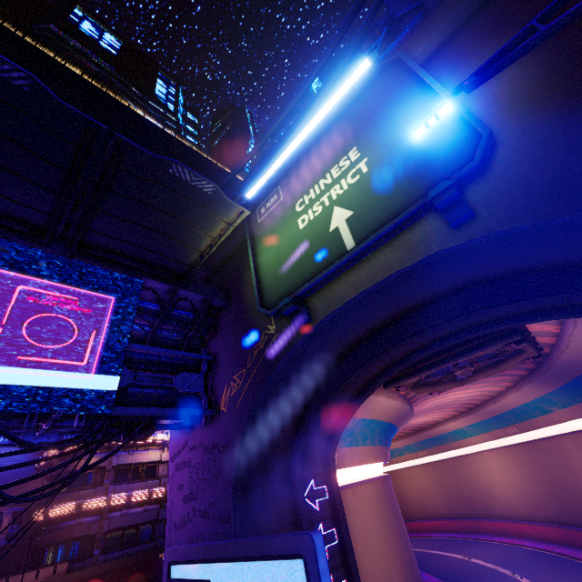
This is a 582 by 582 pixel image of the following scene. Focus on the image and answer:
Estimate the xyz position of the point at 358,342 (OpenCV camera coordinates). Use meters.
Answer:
(2.46, 1.87, 10.59)

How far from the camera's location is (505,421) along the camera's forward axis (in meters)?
28.5

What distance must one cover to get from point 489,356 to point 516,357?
3.27ft

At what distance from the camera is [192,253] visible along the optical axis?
35.3ft

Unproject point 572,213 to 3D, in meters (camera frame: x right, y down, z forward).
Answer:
(5.09, -1.41, 5.27)

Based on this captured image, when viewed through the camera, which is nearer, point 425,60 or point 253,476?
point 425,60

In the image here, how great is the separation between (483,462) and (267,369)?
3684cm

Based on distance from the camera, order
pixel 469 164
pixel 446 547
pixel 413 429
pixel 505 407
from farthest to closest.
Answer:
pixel 413 429, pixel 446 547, pixel 505 407, pixel 469 164

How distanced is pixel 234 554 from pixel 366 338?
698cm

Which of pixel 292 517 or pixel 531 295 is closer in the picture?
pixel 531 295

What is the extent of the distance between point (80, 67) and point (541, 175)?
101m

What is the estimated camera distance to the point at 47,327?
8086mm

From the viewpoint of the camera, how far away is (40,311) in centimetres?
806

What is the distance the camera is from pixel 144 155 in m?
7.56

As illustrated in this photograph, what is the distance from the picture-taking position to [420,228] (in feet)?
24.0

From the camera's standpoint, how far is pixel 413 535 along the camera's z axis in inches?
1565

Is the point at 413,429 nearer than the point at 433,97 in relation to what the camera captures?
No

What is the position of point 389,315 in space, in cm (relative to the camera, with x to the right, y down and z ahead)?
(322, 79, 950)

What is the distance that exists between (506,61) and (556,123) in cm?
258

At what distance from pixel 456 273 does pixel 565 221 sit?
2.61m

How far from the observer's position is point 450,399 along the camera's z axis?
26.0 m

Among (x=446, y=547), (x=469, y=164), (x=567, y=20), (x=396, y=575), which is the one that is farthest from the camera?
(x=446, y=547)

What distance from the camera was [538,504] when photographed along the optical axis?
27188 millimetres
